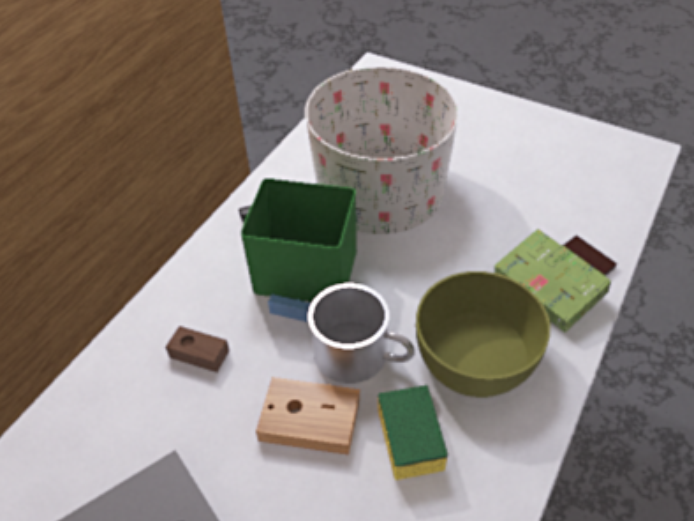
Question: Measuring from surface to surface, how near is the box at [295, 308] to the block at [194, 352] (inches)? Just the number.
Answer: 3

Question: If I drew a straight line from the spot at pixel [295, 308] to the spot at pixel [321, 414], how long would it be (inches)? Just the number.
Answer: 6

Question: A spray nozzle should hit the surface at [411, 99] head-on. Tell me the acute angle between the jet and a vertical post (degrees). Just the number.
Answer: 87

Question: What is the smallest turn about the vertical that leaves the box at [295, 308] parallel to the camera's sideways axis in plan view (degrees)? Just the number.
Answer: 17

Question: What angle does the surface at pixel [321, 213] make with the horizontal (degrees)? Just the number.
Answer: 90

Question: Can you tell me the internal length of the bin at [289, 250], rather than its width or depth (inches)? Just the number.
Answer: 5

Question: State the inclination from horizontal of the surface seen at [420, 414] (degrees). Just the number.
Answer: 0

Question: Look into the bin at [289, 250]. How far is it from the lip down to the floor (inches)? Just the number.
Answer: 4

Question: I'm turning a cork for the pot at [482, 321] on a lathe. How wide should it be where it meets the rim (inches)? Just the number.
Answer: 6

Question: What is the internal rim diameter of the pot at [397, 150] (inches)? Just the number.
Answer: 8

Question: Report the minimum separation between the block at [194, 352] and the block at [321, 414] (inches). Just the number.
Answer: 3

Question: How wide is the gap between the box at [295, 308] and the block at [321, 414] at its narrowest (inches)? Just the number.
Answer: 4

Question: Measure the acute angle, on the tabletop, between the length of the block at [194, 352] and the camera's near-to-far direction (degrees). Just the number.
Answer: 68

